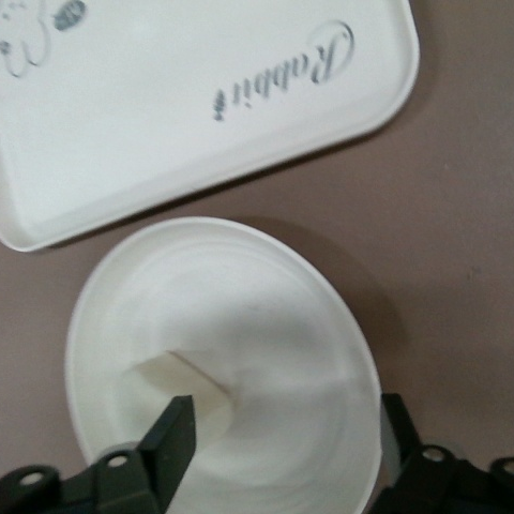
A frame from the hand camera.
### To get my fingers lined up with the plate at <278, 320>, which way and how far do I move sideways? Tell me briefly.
Roughly 7 mm to the left.

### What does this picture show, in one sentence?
A black gripper is over a round white dish with a pale blocky object in it, next to a white printed tray on a brownish surface.

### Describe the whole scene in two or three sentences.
A round white dish holding a pale, off-white blocky object sits on a brownish surface, with the black fingers of a gripper on either side of the lower part of the view. Above it is a white tray with rounded corners, printed with the word "Rabbit" upside down and part of a line drawing.

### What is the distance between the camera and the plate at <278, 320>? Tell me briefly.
Looks like 216 mm.

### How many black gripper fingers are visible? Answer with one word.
Two

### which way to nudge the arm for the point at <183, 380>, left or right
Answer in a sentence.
It's left for the point at <183, 380>.

